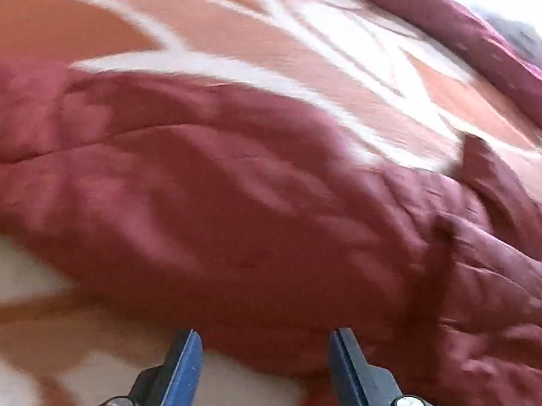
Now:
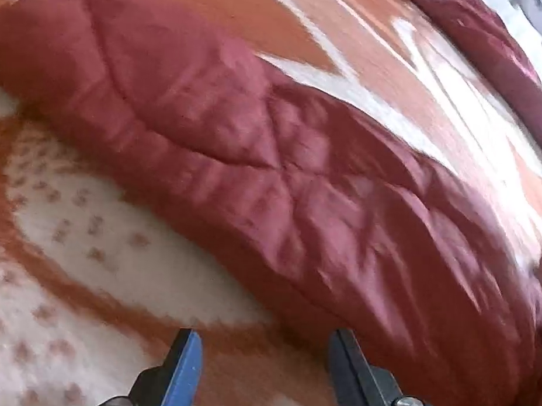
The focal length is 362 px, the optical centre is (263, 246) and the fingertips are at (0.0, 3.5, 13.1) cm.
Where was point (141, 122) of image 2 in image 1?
out of view
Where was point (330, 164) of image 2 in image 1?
[108, 129]
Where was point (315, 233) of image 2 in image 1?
[80, 192]
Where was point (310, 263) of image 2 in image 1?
[77, 219]
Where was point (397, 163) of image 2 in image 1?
[175, 103]
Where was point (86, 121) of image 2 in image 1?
out of view
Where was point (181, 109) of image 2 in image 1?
out of view
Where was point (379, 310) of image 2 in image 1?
[152, 242]
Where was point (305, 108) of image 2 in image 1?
[89, 92]
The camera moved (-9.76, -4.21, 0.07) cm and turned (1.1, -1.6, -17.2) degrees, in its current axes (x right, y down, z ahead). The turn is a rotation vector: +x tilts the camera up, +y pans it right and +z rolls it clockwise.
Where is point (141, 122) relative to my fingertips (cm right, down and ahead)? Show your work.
Same point in image 1: out of view, so can't triangulate
Estimated depth ~ 15.1 cm
Right of the camera ~ -5.6 cm
Down from the camera ~ -5.6 cm
Offset = (right, down, depth) - fingertips = (-5.6, -5.6, 15.1) - (0.0, 3.5, 13.1) = (-5.6, -9.1, 2.0) cm
If I closed now, would that point be between the fingertips? no
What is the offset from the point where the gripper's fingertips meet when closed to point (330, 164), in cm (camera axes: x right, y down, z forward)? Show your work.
Same point in image 1: (108, 129)
Lens distortion: too large to triangulate
Estimated depth ~ 18.8 cm
Right of the camera ~ 3.6 cm
Down from the camera ~ -4.4 cm
Offset = (right, down, depth) - fingertips = (3.6, -4.4, 18.8) - (0.0, 3.5, 13.1) = (3.6, -7.9, 5.7) cm
If I closed now, would that point be between the fingertips? no
